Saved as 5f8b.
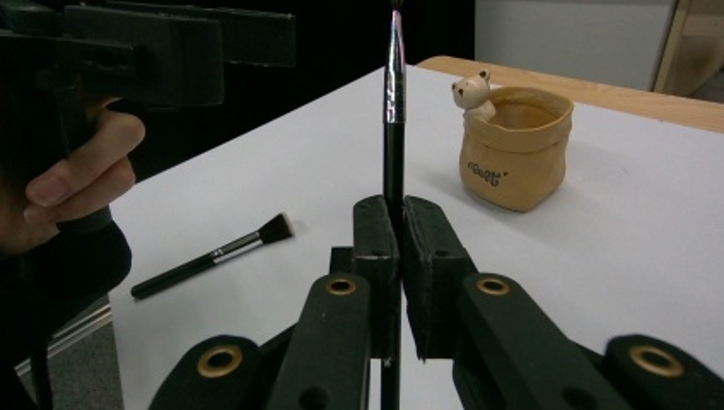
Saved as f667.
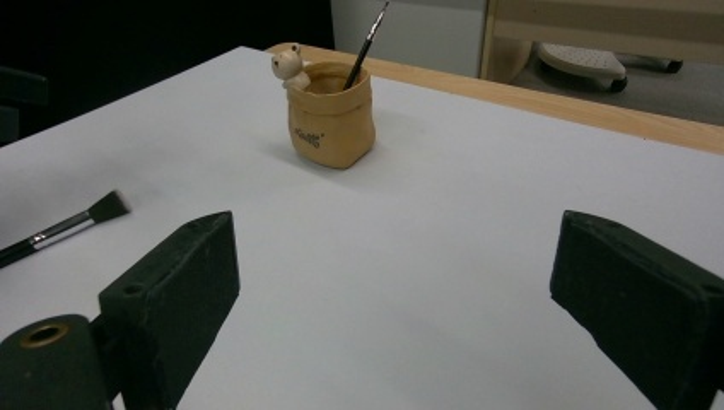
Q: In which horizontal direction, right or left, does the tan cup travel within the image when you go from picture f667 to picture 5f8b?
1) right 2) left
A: 1
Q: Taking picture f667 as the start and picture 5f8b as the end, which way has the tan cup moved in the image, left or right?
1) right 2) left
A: 1
